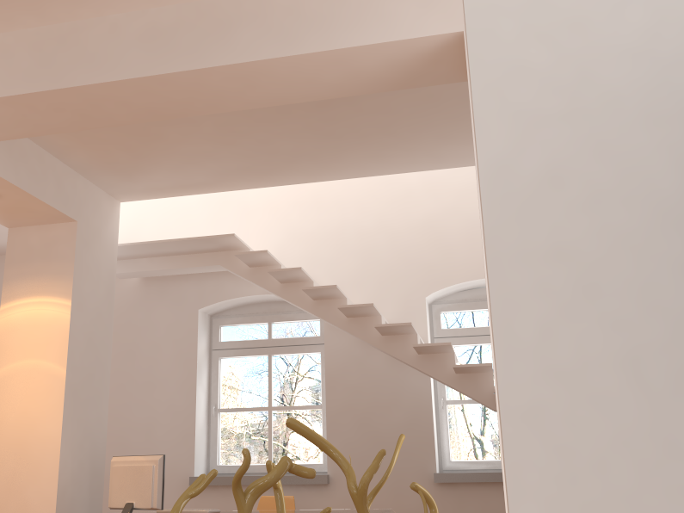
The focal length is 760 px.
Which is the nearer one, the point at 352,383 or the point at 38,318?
the point at 38,318

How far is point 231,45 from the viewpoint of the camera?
3.79 m

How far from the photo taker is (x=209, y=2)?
12.8ft

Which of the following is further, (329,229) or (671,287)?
(329,229)

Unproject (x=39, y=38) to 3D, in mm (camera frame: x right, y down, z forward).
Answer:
(-1649, -1188, 4050)

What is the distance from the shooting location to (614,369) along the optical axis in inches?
28.7

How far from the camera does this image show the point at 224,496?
7.18 meters

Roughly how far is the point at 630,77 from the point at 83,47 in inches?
146

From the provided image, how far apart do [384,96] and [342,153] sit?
962mm

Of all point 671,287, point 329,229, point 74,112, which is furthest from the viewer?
point 329,229

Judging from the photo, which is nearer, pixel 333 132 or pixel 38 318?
pixel 333 132

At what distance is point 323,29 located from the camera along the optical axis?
371 cm

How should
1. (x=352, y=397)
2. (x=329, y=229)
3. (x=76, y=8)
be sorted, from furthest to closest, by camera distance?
(x=329, y=229)
(x=352, y=397)
(x=76, y=8)

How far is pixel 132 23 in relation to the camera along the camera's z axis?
13.0ft

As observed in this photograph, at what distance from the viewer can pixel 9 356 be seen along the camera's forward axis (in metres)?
5.85

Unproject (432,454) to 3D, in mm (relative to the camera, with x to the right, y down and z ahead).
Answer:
(804, 1771, 6923)

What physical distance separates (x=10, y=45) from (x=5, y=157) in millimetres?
1280

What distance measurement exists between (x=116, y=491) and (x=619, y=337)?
17.8ft

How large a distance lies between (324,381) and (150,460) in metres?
2.48

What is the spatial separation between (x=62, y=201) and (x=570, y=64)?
18.3 ft

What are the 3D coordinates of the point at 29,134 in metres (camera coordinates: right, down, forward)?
(-1.87, -0.73, 4.46)

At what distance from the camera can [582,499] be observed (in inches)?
27.8

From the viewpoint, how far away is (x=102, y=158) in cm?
585
